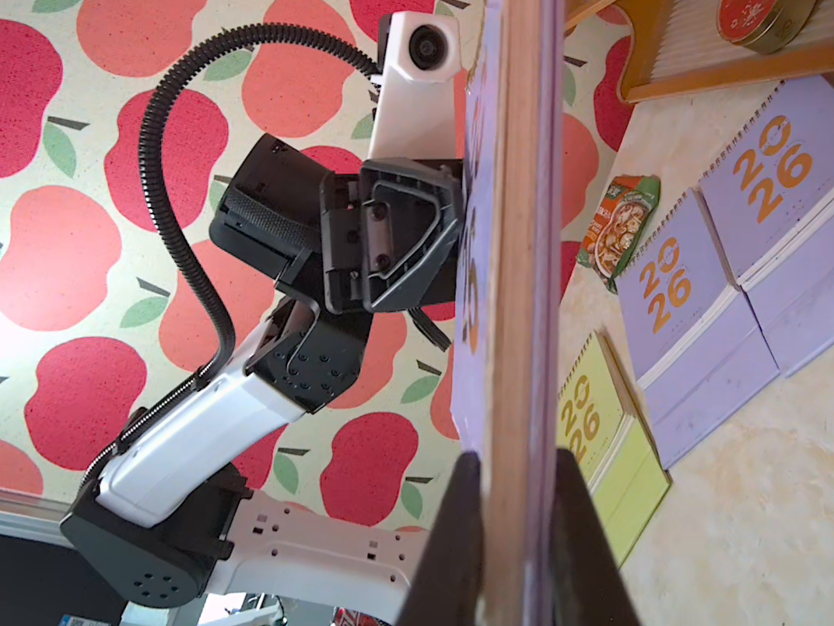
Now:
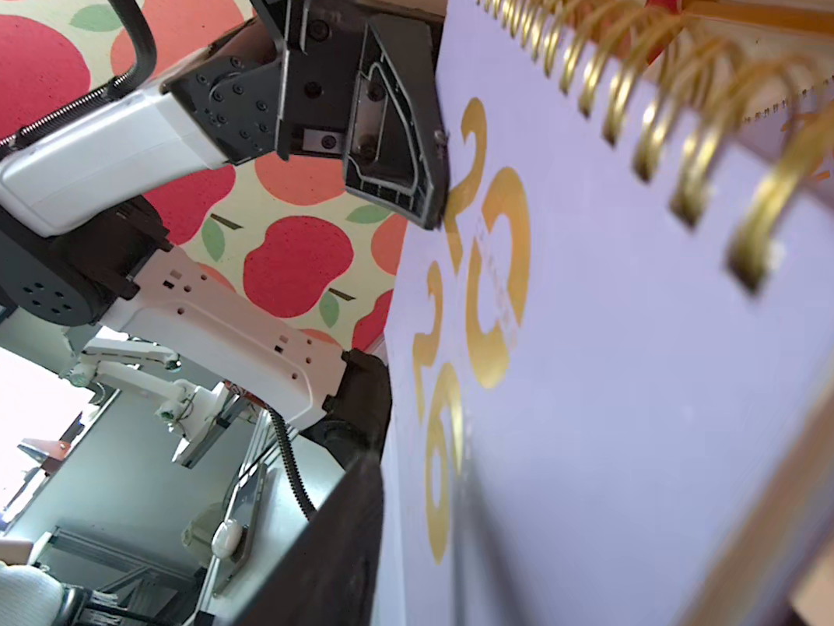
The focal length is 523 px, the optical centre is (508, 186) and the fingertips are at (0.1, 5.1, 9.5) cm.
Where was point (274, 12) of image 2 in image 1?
[299, 287]
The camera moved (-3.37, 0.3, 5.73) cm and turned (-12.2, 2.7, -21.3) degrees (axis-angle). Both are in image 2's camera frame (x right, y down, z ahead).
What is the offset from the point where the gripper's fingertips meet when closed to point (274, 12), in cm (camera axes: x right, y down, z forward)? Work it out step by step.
Same point in image 1: (299, 287)
Lens distortion: small, but non-square pixels can throw off triangulation
Depth ≈ 23.7 cm
Right of the camera ≈ -10.6 cm
Down from the camera ≈ -7.4 cm
Offset = (right, down, depth) - fingertips = (-10.6, -7.4, 23.7) - (0.1, 5.1, 9.5) = (-10.7, -12.5, 14.2) cm
If I closed now, would that point be between the fingertips? no
